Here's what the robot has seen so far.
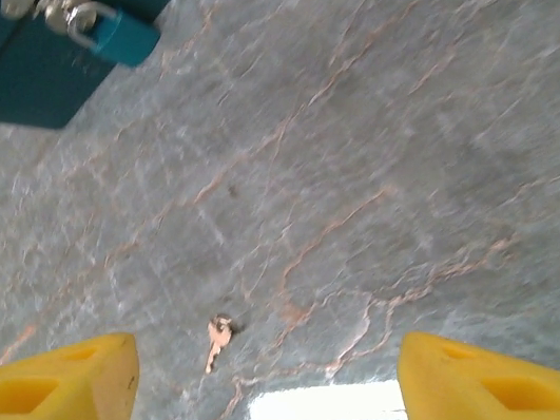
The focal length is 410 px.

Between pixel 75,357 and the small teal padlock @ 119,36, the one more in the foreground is pixel 75,357.
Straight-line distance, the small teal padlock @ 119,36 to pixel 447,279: 6.9 in.
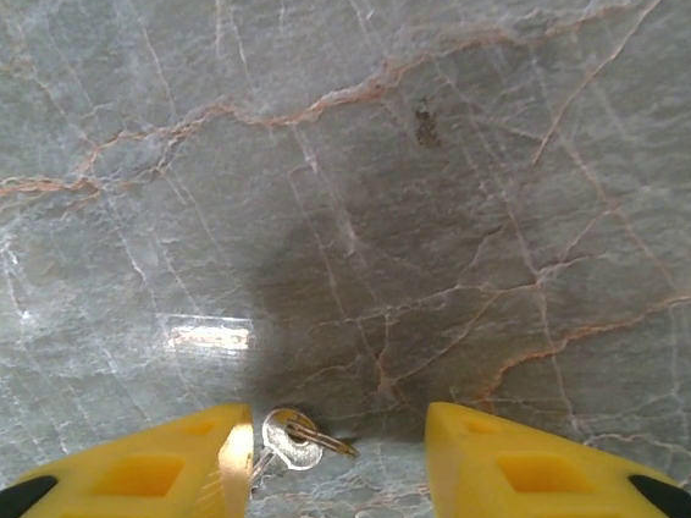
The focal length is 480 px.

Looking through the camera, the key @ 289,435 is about 4.0 in away.
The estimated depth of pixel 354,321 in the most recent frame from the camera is 3.6 in.
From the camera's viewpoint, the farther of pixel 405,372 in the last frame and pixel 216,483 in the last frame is pixel 405,372 in the last frame.
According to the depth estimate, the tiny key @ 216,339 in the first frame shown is 7.9 in from the camera.
